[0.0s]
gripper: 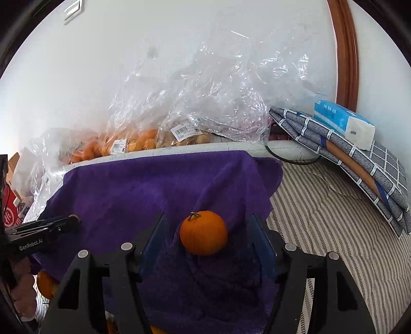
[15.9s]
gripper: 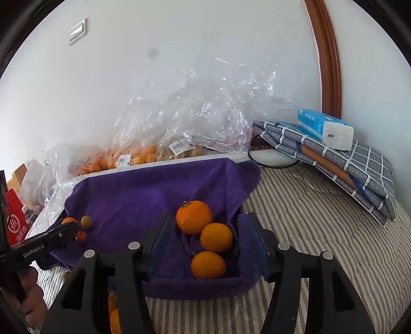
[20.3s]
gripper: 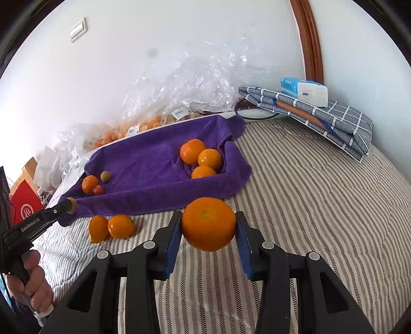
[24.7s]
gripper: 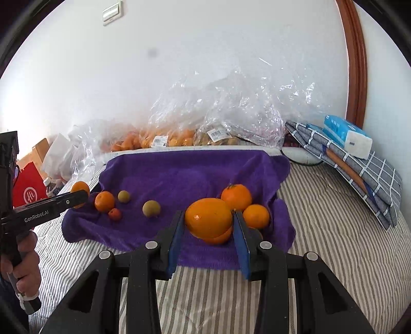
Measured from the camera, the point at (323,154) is 252 mm away.
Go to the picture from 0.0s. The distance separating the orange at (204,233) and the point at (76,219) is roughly 185 mm.
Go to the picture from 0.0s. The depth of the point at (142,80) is 299 mm.
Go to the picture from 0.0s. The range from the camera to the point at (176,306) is 97 mm.
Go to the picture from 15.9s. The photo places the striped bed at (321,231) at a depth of 155 mm.
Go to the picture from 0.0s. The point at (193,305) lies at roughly 98 mm from the camera.
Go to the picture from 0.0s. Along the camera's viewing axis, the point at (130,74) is 295 mm out.
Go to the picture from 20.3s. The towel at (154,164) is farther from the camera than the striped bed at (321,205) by 134 mm.
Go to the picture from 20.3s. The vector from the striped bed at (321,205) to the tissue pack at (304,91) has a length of 279 mm.
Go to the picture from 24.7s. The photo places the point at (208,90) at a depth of 385 mm.
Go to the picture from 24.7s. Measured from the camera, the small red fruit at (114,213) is 219 mm away.
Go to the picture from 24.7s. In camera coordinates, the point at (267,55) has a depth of 325 mm.
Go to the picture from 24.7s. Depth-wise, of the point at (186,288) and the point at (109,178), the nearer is the point at (186,288).
